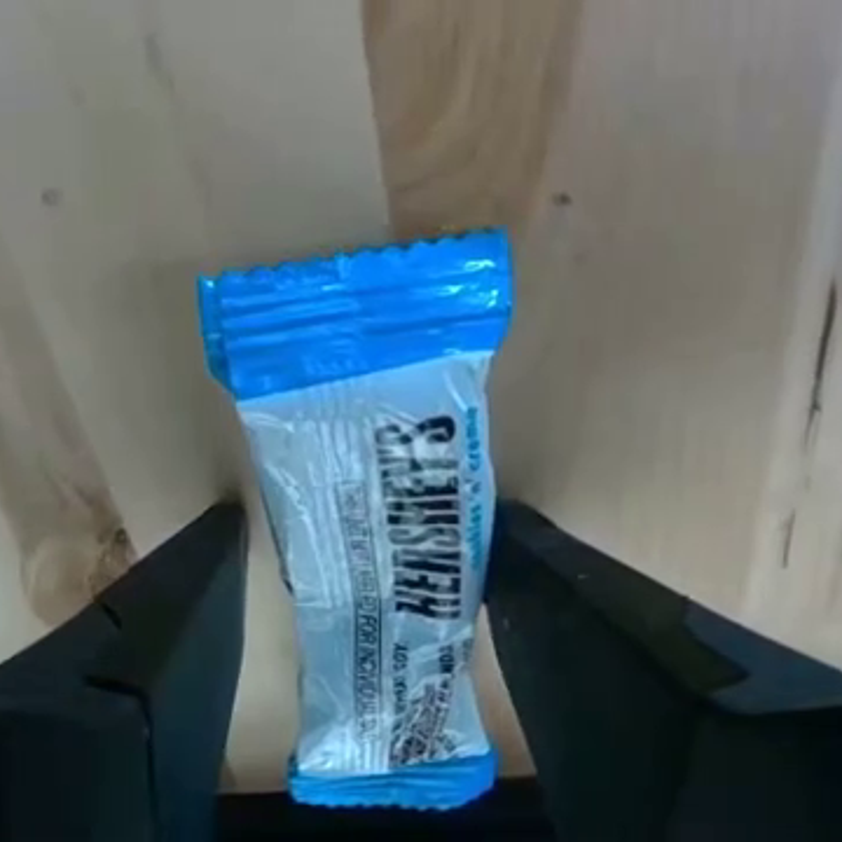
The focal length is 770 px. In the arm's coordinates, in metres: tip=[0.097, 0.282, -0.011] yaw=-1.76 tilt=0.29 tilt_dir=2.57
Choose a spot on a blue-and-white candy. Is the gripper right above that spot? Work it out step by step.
Blue-and-white candy: pixel (363, 471)
Going straight down, the gripper lands at: (385, 545)
Gap right in the image ~ -0.003 m
Gap up in the image ~ 0.026 m
Image right, in the arm's axes = (cos(yaw), sin(yaw)) = (cos(-1.76), sin(-1.76)) = (-0.188, -0.982)
Image up, in the arm's axes = (-sin(yaw), cos(yaw)) = (0.982, -0.188)
Move = gap right * image right + gap up * image up = -0.003 * (-0.188, -0.982) + 0.026 * (0.982, -0.188) = (0.026, -0.002) m
Goal = tip + move = (0.097, 0.282) + (0.026, -0.002) = (0.123, 0.280) m
Distance to move = sqrt(0.026**2 + (-0.002)**2) = 0.026 m
Lined up (within 0.02 m)? 0.026 >= 0.02, so no
